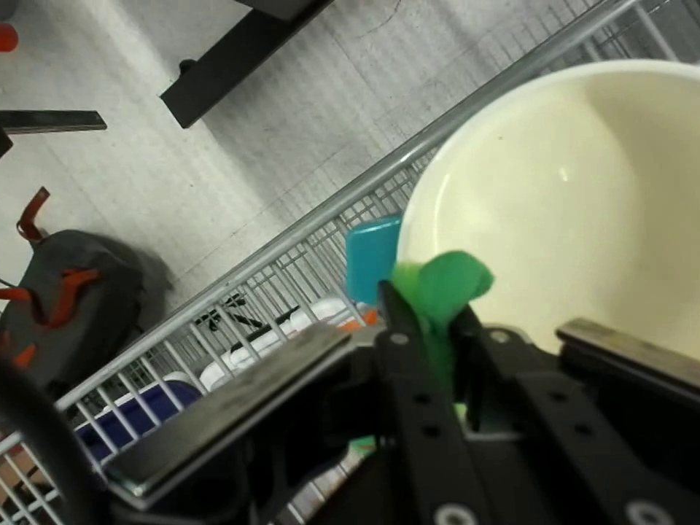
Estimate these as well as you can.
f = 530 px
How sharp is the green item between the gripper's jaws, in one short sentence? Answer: The green item looks soft and blurry.
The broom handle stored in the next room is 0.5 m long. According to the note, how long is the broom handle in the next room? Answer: 0.5 m
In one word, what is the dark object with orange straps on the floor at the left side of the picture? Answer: Backpack
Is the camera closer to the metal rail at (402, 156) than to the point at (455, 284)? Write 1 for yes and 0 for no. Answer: 0
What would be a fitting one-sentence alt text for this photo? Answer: A robotic gripper holds something green beside a large cream-coloured round container, above a wire basket, with a dark bag on the floor nearby.
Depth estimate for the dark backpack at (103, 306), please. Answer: 0.961m
